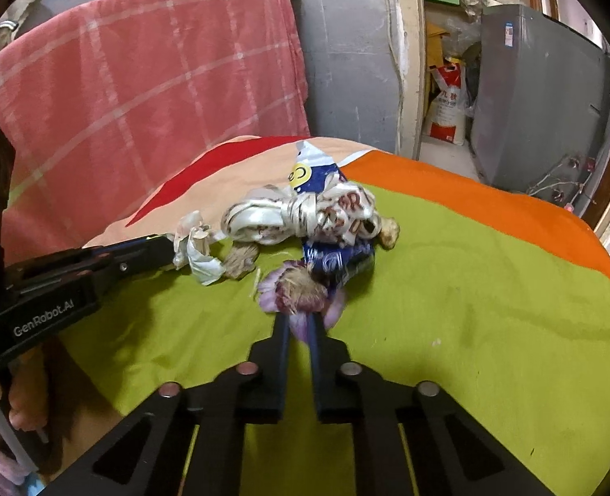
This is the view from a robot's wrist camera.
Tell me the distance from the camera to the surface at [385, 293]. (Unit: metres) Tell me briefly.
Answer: 0.131 m or so.
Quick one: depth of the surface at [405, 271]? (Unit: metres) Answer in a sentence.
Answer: That's 0.137 m.
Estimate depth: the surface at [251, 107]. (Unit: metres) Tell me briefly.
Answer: Looks like 0.341 m.
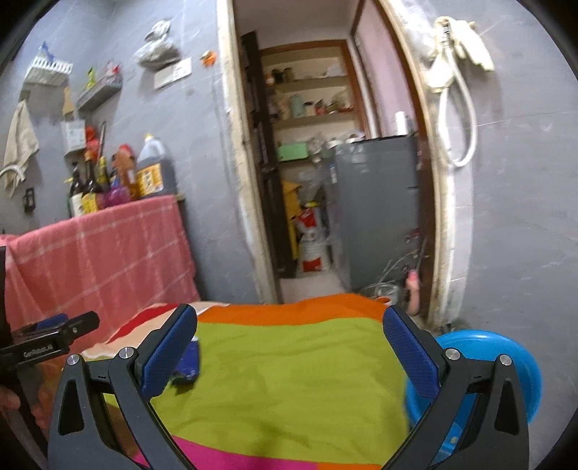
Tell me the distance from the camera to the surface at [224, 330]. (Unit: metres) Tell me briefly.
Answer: 0.324 m or so.
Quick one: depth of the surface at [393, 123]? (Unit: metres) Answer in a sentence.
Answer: That's 1.253 m.
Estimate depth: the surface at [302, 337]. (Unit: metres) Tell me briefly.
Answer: Looks like 0.281 m.
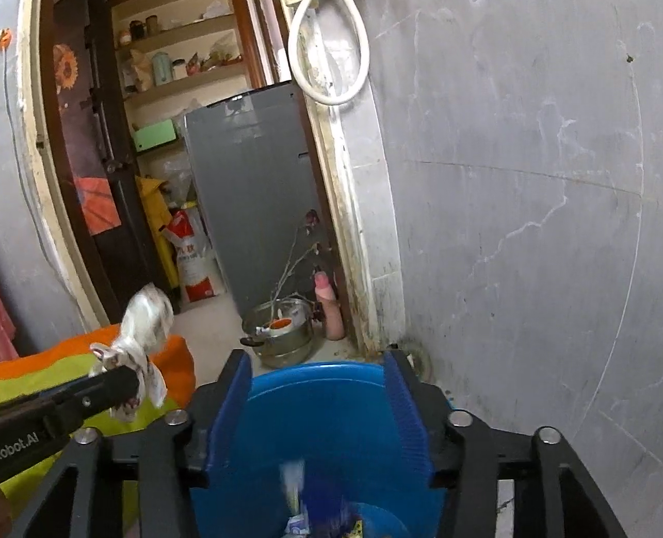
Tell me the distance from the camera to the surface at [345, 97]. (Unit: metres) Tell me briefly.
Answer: 0.579 m or so.
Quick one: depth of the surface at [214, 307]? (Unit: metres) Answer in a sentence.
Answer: That's 1.461 m.
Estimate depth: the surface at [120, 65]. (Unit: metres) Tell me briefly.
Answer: Looks like 1.306 m.
